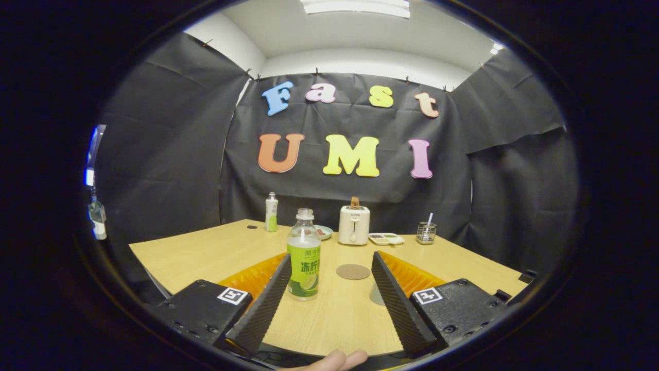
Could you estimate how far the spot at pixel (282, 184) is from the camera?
1001 millimetres.
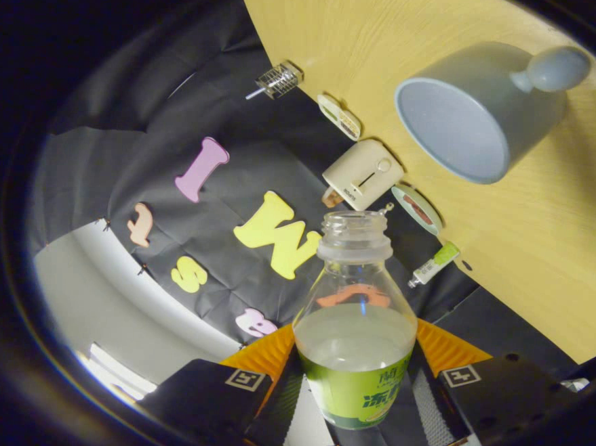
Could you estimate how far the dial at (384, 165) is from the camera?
451 millimetres.
